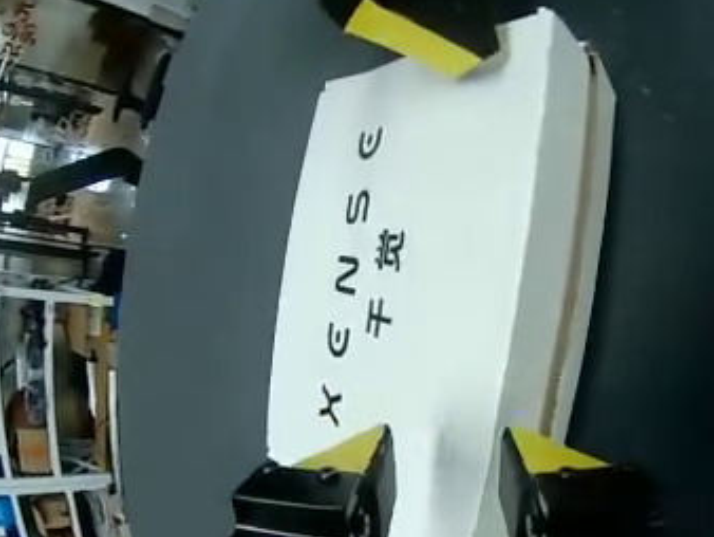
Prompt: Depth of the box located at column 448, row 261 from the viewer? (Unit: centimetres) A rough figure will do.
Response: 14

Prompt: Now find how far the spot at column 567, row 96 is from the box located at column 448, row 261. (Unit: centimetres) A rough figure will do.
Response: 7

Prompt: What depth would a depth sensor at the camera report for the spot at column 505, row 151? (Unit: centimetres) A rough figure will do.
Response: 13

Prompt: How far does the spot at column 425, row 328 lie from the point of view of this shot? (Unit: centimetres) A rough figure will do.
Response: 15

Prompt: Give me the range from the camera to the spot at column 567, row 96. (Unit: centimetres) A rough figure will do.
Response: 13

Prompt: Of the two, the spot at column 182, row 275 and the spot at column 256, row 383, which one is farther back?
Response: spot at column 182, row 275

Prompt: Is the spot at column 203, row 193 nearer the camera than the spot at column 556, row 269 is? Write 1 for yes and 0 for no.
Response: 0

Prompt: If you measured straight from the spot at column 556, row 269 to the spot at column 425, row 328 with a ruler, what would you get? (Unit: centimetres) A rough figure will do.
Response: 5

